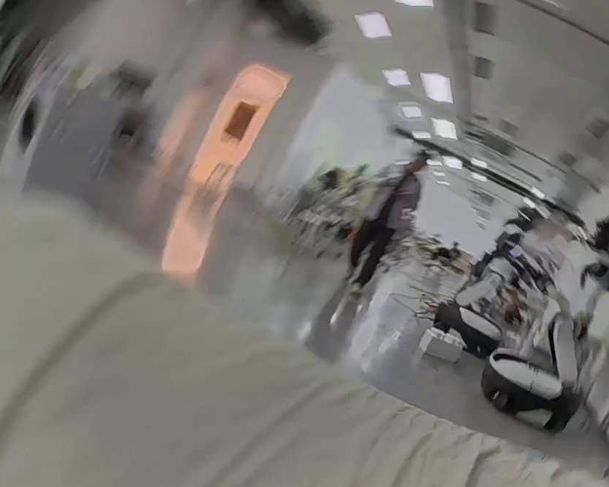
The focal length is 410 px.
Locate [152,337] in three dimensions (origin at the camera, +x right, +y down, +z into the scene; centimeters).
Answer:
(-34.2, 18.6, 87.6)

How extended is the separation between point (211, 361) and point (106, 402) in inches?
12.53

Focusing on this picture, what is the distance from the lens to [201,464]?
0.539 meters

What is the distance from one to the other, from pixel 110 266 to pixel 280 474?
0.847m

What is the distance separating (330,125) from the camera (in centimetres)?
661.2

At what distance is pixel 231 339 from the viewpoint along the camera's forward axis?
106.6cm

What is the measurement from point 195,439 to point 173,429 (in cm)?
3.9

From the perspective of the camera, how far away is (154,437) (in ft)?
1.825

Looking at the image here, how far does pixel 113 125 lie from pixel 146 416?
260.4 cm

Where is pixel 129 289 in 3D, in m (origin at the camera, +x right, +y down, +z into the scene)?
(-0.477, 0.100, 1.081)

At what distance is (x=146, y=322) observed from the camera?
93.6cm

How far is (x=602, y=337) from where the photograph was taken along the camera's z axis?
2.928 meters

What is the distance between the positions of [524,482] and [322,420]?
503 mm

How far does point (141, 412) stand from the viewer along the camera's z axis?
60.5cm

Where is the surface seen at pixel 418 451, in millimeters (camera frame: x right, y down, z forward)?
(228, 450, 795)

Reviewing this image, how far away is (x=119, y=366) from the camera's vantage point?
70.7 cm

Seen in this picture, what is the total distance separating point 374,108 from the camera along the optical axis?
20.960 ft

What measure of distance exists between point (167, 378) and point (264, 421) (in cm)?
20.0
